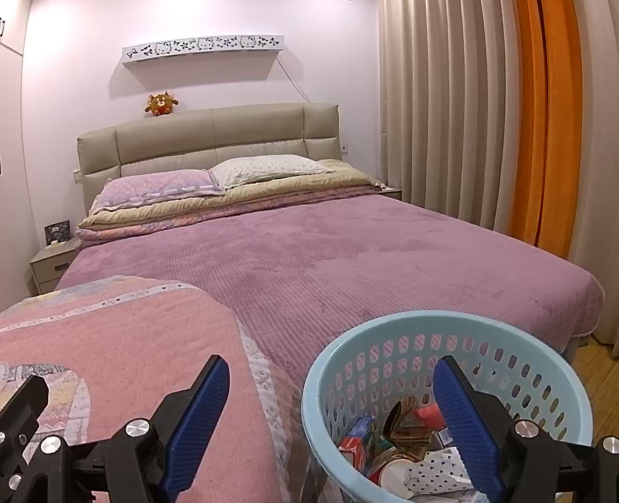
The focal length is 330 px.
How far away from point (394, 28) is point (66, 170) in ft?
8.77

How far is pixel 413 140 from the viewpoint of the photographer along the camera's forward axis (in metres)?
2.27

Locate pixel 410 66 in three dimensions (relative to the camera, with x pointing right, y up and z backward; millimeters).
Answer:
(715, 1393, -2112)

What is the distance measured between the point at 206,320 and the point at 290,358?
26.8cm

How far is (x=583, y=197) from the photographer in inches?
47.36

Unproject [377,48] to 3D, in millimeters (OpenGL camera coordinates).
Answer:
(550, 1803, -2474)

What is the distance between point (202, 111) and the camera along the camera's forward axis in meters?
2.05

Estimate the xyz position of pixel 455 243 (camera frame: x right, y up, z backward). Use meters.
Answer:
(0.519, 0.033, -1.104)

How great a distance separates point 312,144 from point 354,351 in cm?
221.5

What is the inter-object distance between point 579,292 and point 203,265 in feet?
4.00

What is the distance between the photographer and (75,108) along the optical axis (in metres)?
1.74

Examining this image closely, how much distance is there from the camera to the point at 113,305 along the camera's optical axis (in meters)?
0.38

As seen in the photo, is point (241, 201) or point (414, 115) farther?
point (414, 115)

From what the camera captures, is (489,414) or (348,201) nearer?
(489,414)

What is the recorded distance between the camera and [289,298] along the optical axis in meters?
0.79

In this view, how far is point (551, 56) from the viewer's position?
112.7cm

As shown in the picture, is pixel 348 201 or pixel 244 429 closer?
pixel 244 429

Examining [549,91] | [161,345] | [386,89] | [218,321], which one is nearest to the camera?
[161,345]

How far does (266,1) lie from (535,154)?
2180mm

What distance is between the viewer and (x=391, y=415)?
344 millimetres

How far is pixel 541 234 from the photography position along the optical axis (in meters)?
1.45

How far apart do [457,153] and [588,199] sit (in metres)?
0.93

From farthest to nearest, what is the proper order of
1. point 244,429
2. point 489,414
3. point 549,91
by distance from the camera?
point 549,91
point 244,429
point 489,414
